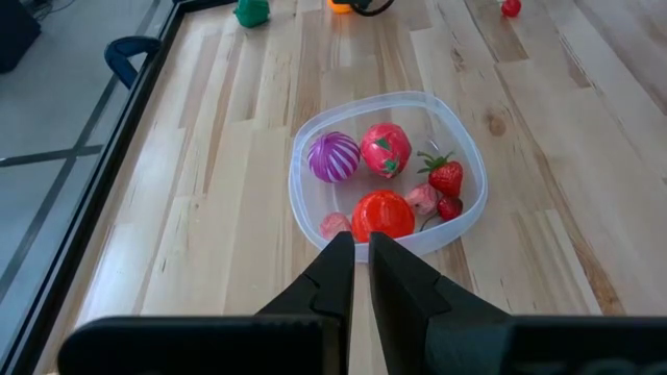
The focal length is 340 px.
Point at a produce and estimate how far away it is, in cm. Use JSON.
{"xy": [335, 149], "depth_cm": 32.2}
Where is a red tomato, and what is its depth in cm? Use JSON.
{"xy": [383, 214], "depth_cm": 29.0}
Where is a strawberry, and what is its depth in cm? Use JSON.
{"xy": [445, 171], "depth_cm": 31.7}
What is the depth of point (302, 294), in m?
0.07
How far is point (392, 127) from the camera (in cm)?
32.5
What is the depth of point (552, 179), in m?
0.32
